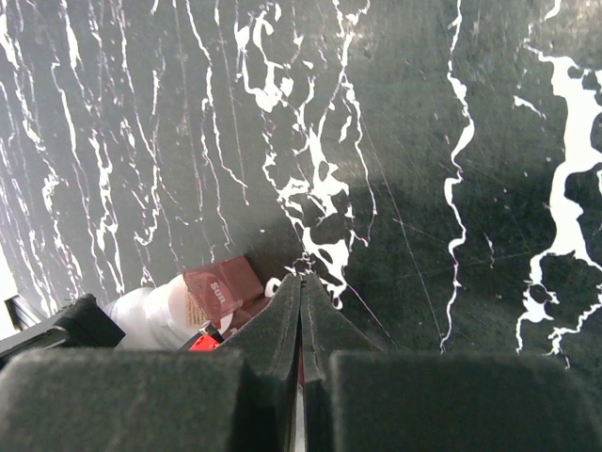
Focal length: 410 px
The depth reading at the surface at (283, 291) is 12.3 centimeters.
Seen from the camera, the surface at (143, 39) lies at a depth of 24.1 centimeters.
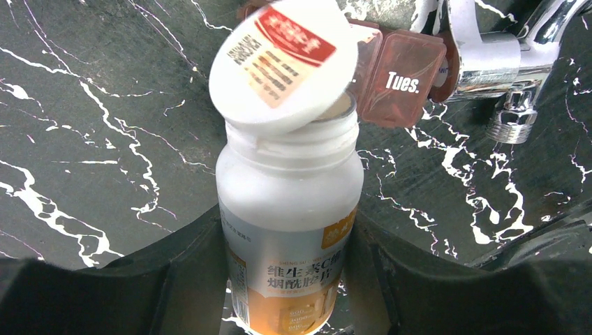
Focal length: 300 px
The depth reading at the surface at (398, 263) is 7.3 centimeters.
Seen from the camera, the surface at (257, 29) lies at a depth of 8.0 centimeters.
